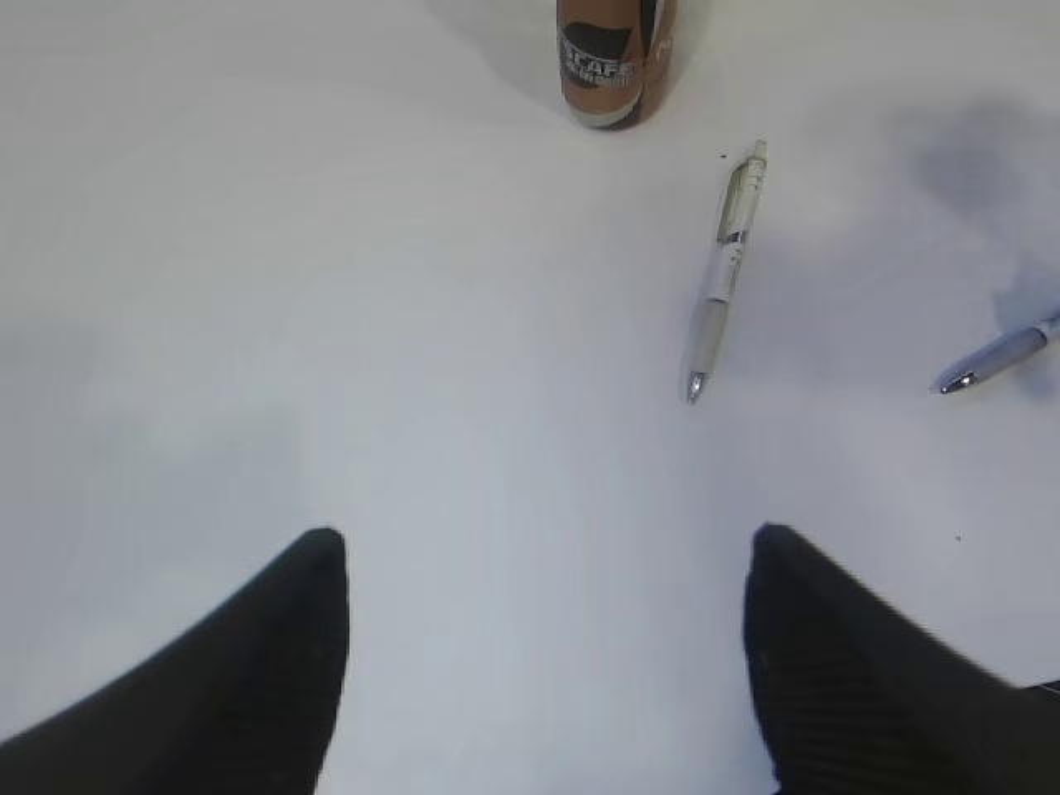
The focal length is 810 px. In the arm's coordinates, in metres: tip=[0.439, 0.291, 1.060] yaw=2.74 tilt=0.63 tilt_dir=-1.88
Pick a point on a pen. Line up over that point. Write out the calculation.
Pen: at (727, 274)
Going straight down, the gripper lands at: (574, 584)
Offset right in the picture ~ 0.078 m
Offset up in the picture ~ 0.154 m
Picture right, in the arm's axes = (cos(yaw), sin(yaw)) = (cos(2.74), sin(2.74)) = (-0.920, 0.391)
Picture up, in the arm's axes = (-sin(yaw), cos(yaw)) = (-0.391, -0.920)
Move = offset right * picture right + offset up * picture up = 0.078 * (-0.920, 0.391) + 0.154 * (-0.391, -0.920) = (-0.132, -0.111) m
New position = tip + move = (0.439, 0.291) + (-0.132, -0.111) = (0.307, 0.180) m
Distance to move = sqrt((-0.132)**2 + (-0.111)**2) = 0.172 m
Lined up before the move (within 0.02 m)? 0.172 >= 0.02, so no
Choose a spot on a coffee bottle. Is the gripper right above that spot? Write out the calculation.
Coffee bottle: at (613, 68)
Going straight down, the gripper lands at: (574, 584)
Offset right in the picture ~ 0.019 m
Offset up in the picture ~ 0.239 m
Picture right, in the arm's axes = (cos(yaw), sin(yaw)) = (cos(2.74), sin(2.74)) = (-0.920, 0.391)
Picture up, in the arm's axes = (-sin(yaw), cos(yaw)) = (-0.391, -0.920)
Move = offset right * picture right + offset up * picture up = 0.019 * (-0.920, 0.391) + 0.239 * (-0.391, -0.920) = (-0.111, -0.212) m
New position = tip + move = (0.439, 0.291) + (-0.111, -0.212) = (0.328, 0.079) m
Distance to move = sqrt((-0.111)**2 + (-0.212)**2) = 0.239 m
Lined up (within 0.02 m)? 0.239 >= 0.02, so no
